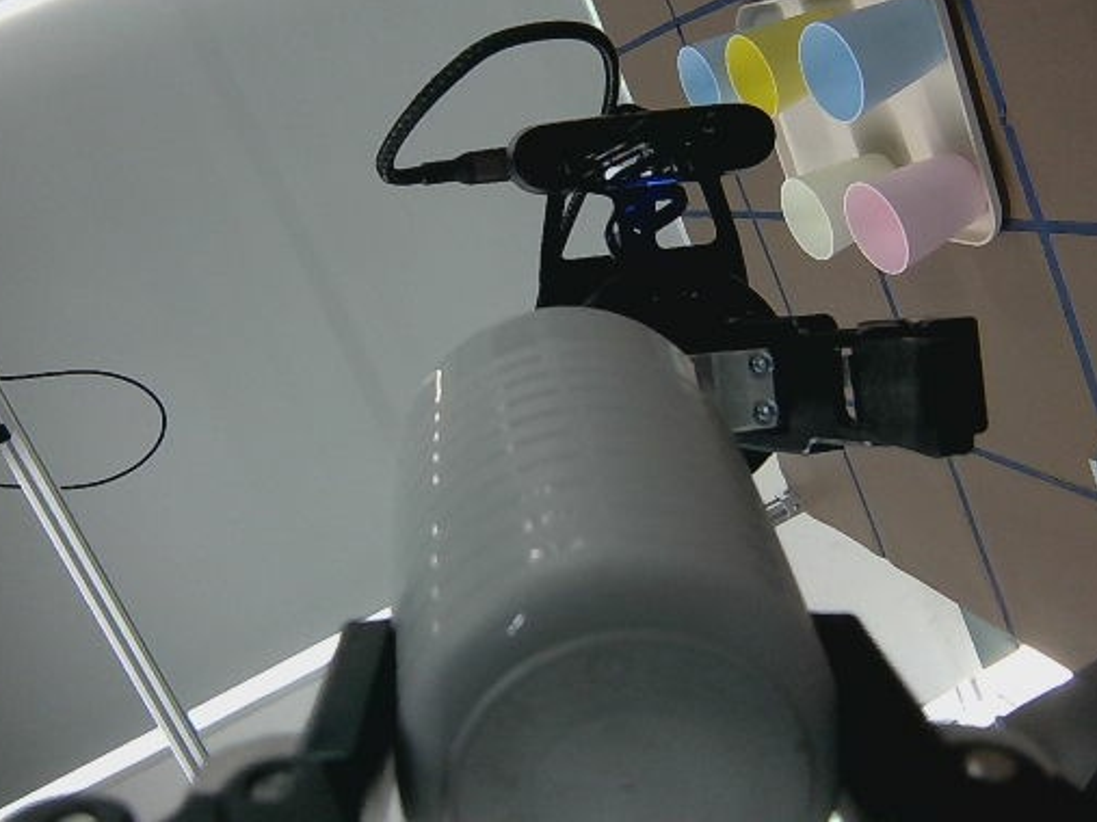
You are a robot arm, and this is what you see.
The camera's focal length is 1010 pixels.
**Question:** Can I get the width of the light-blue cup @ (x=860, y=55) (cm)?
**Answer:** 7 centimeters

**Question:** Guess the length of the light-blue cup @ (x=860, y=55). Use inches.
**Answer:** 4 inches

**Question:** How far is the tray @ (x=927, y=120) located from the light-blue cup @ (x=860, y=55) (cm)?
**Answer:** 13 centimeters

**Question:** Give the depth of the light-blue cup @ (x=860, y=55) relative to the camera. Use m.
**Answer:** 0.70 meters

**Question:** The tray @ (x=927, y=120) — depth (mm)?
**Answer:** 794 millimeters

